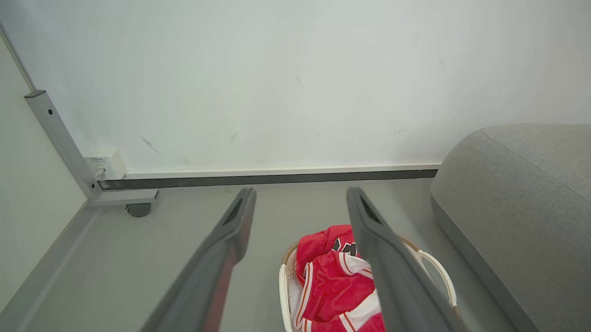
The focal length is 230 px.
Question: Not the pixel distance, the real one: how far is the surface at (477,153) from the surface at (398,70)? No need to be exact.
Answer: Estimated: 32 cm.

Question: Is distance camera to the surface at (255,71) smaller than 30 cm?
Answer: Nope

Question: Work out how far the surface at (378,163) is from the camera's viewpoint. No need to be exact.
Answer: 87 cm, roughly.

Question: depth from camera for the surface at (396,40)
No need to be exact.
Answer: 61 cm from the camera.

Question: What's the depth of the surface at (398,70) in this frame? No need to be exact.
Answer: Roughly 66 cm.

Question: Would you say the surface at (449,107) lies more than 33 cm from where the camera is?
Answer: Yep

